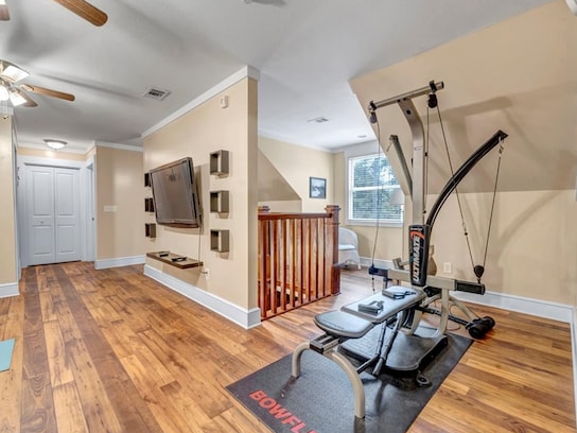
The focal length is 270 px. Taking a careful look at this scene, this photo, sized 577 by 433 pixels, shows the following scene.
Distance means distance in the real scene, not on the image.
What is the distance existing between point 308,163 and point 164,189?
2.83 metres

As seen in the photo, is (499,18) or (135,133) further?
(135,133)

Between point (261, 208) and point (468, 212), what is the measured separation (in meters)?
2.50

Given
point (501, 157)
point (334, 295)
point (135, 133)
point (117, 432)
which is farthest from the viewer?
point (135, 133)

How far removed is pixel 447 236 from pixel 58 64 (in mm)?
4519

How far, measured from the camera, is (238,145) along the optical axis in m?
2.74

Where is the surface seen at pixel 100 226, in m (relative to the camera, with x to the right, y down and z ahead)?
(-3.65, 0.20, 5.20)

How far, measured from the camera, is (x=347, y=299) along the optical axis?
136 inches

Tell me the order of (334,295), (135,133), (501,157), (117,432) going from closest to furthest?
1. (117,432)
2. (501,157)
3. (334,295)
4. (135,133)

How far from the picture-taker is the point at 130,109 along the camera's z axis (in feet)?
11.8

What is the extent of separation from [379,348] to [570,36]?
8.24 ft

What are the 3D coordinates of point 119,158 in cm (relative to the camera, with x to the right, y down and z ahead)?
(-341, -116, 542)

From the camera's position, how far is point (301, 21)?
1955 millimetres

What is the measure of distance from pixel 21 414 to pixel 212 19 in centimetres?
271

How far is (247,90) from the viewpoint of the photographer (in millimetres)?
2614

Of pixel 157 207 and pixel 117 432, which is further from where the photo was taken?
pixel 157 207

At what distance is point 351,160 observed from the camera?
5762 millimetres

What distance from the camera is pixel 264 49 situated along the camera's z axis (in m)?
2.30

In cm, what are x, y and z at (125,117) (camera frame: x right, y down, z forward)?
(-235, -143, 389)

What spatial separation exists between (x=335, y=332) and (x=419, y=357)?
0.92 metres

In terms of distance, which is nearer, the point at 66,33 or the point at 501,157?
the point at 66,33

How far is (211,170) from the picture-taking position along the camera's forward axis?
2.95 meters

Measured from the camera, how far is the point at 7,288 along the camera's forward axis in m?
3.47
